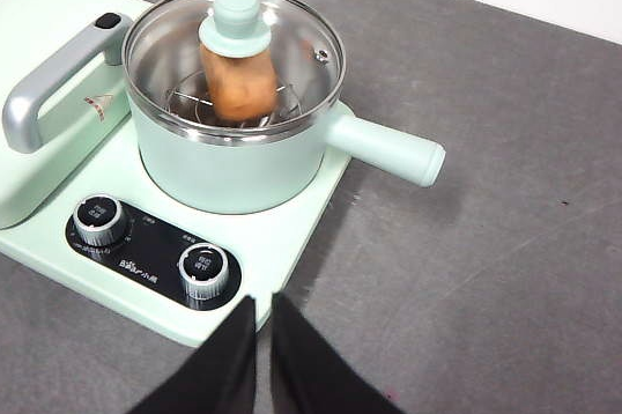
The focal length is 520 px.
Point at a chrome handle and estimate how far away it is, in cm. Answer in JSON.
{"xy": [44, 96], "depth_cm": 36.2}
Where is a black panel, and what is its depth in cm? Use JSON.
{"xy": [154, 252], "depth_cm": 36.7}
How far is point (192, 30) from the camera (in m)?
0.408
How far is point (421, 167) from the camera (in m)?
0.354
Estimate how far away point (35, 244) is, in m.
0.368
